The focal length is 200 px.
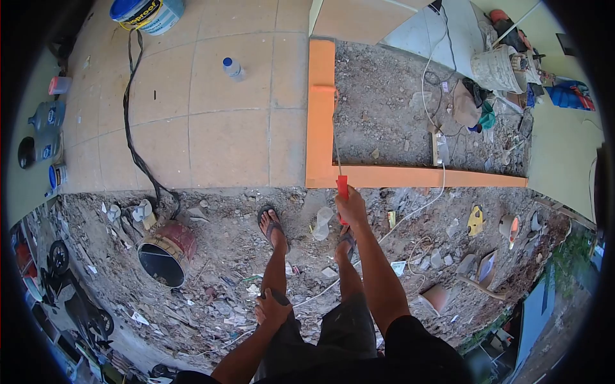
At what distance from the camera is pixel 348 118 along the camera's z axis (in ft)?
2.999

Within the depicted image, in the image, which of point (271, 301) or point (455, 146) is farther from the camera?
point (455, 146)

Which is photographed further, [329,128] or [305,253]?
[305,253]

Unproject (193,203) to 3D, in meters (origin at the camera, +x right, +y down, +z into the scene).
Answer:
(-0.621, 0.055, 0.921)

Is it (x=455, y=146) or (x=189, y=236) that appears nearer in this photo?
(x=189, y=236)

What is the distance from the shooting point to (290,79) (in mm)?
776

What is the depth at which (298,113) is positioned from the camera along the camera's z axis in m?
0.832

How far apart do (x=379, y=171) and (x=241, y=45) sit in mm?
988

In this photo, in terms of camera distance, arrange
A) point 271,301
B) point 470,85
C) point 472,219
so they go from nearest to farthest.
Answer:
point 271,301, point 470,85, point 472,219

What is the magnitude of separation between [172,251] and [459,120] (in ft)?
6.104

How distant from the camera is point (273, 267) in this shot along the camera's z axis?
0.760 metres

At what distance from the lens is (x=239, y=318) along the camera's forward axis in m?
1.241

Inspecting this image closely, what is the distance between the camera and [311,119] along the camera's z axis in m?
0.820

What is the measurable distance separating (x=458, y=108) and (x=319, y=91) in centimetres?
98.8

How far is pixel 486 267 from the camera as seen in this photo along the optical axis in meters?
1.326

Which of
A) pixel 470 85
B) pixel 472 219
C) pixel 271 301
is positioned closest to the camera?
pixel 271 301

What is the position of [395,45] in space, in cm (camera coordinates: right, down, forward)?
(44.9, -77.9, 74.4)

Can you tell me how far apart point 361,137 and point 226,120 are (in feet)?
2.215

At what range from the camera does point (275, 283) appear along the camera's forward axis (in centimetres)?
67.8

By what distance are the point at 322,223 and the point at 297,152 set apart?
0.363 metres

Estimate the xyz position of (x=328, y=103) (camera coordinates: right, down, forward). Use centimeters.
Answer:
(8.1, -38.9, 79.3)

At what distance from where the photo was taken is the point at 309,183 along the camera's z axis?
0.922 meters

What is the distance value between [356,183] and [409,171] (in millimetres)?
343
